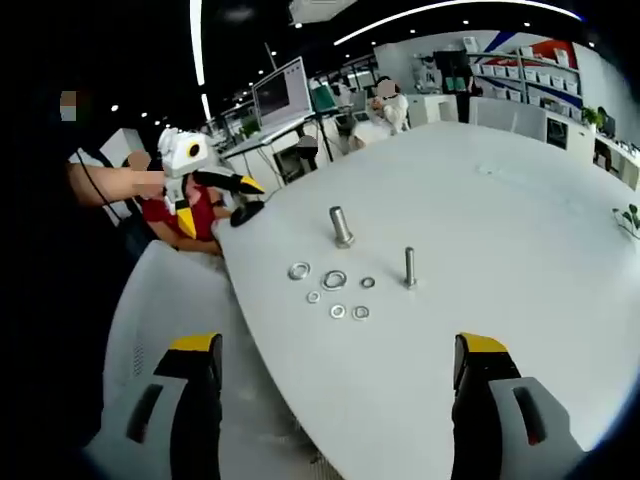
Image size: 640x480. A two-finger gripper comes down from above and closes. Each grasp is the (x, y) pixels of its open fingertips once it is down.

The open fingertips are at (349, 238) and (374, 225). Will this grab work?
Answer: No

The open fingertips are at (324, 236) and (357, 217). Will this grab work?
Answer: Yes

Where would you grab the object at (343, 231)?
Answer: [[330, 227], [350, 224]]

